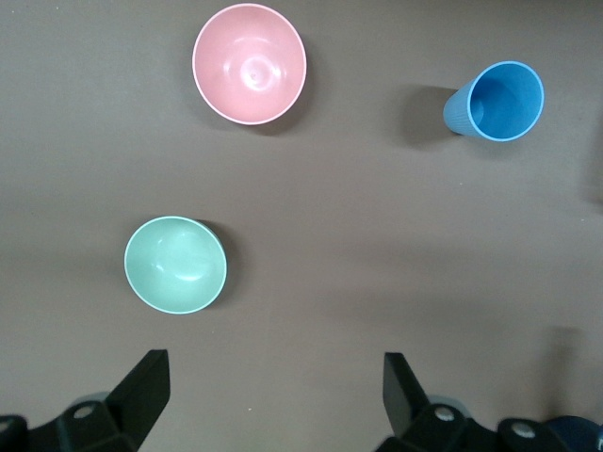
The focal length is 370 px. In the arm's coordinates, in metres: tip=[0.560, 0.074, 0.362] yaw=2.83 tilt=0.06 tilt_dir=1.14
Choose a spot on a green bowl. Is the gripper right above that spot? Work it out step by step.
Green bowl: at (174, 259)
Going straight down, the gripper lands at: (295, 225)
Gap right in the image ≈ -0.175 m
Gap up in the image ≈ -0.047 m
Image right, in the arm's axes = (cos(yaw), sin(yaw)) = (cos(2.83), sin(2.83)) = (-0.952, 0.307)
Image up, in the arm's axes = (-sin(yaw), cos(yaw)) = (-0.307, -0.952)
Move = gap right · image right + gap up · image up = -0.175 · (-0.952, 0.307) + (-0.047) · (-0.307, -0.952) = (0.181, -0.009) m
New position = tip + move = (0.560, 0.074) + (0.181, -0.009) = (0.741, 0.065) m
Distance to move = √(0.181² + (-0.009)²) = 0.181 m
Lined up (within 0.02 m)? 0.181 ≥ 0.02, so no
